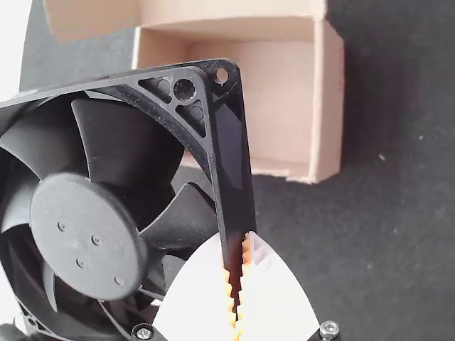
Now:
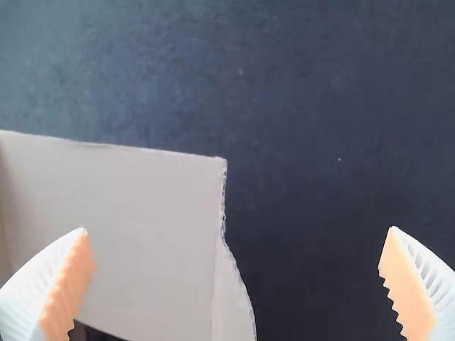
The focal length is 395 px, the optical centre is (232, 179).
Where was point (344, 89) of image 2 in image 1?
out of view
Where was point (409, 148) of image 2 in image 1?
out of view
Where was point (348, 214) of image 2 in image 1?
out of view
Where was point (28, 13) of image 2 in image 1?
out of view
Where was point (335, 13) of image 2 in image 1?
out of view
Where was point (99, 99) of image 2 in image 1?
out of view
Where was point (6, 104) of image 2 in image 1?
out of view
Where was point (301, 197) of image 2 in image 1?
out of view
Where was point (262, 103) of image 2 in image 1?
out of view
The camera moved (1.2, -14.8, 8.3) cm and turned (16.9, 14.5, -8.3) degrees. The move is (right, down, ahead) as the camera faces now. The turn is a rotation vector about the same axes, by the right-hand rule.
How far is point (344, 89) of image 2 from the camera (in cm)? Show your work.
Match in image 1: out of view, so can't triangulate
Depth by eye ≈ 33.2 cm
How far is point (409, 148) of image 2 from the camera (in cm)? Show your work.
Match in image 1: out of view, so can't triangulate
Depth by eye ≈ 30.7 cm
